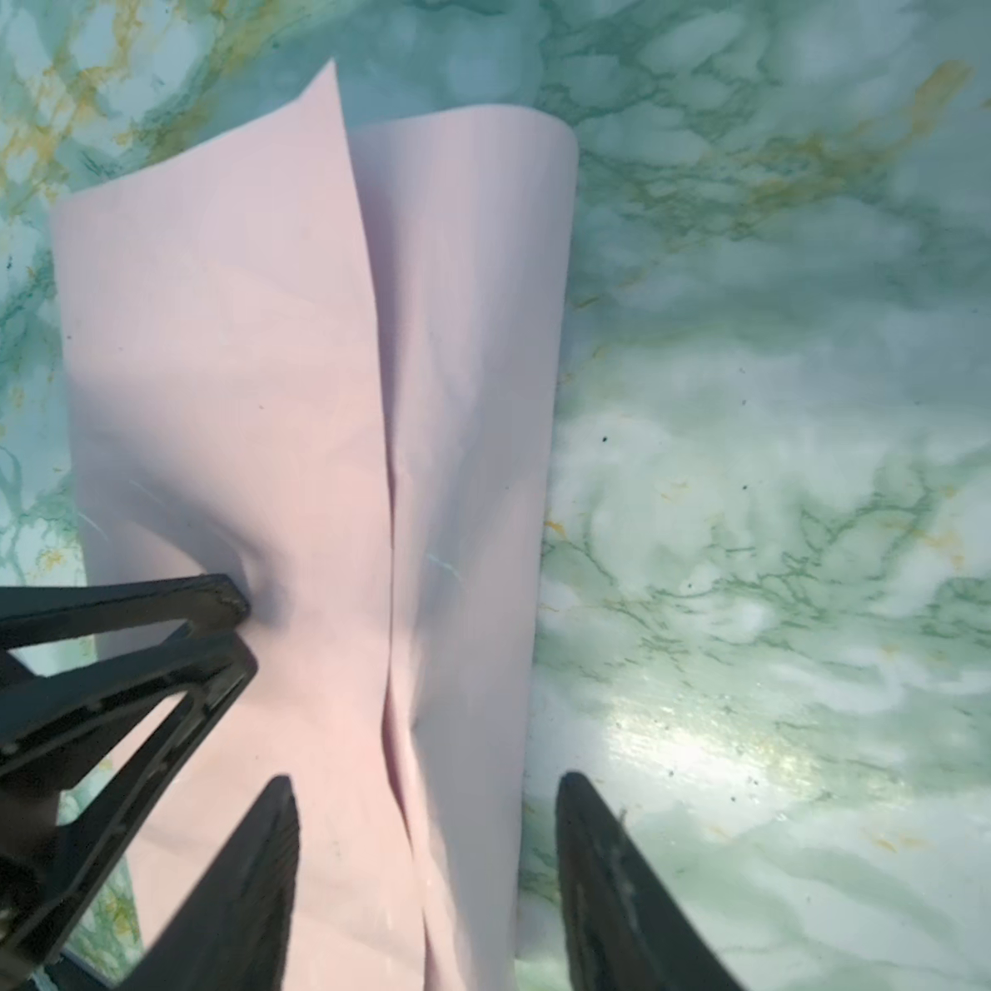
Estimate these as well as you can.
Is the paper at (309, 286) positioned less than 70 mm from the arm's fingertips?
No

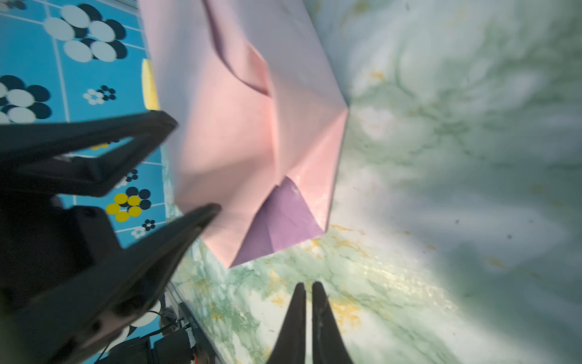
Is the pink paper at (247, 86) positioned less than 110 mm from the arm's fingertips?
Yes

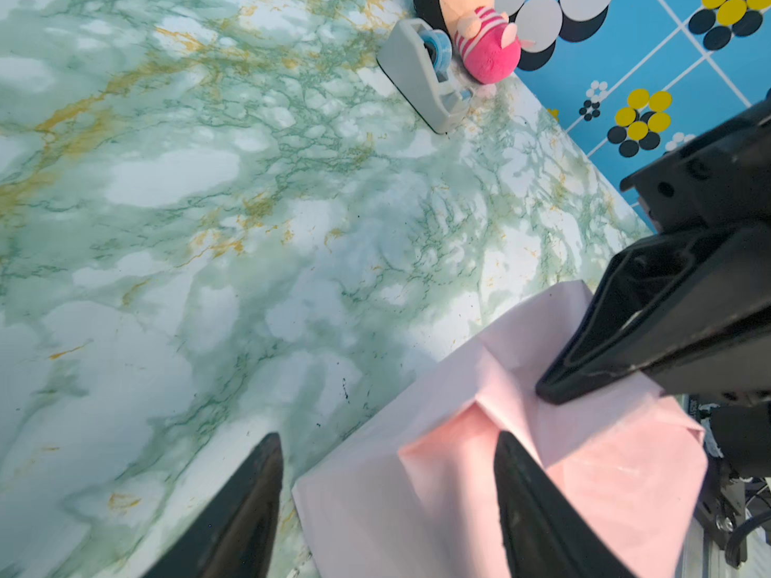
Is the pink paper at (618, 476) positioned less than 34 mm from the arm's fingertips?
No

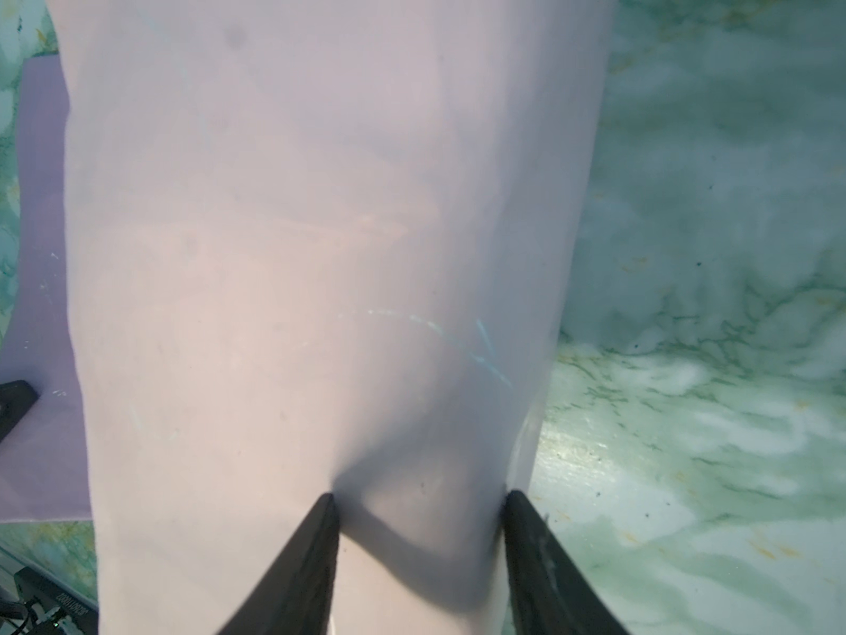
Is the paper at (325, 179) positioned less than 110 mm from the arm's fingertips?
Yes

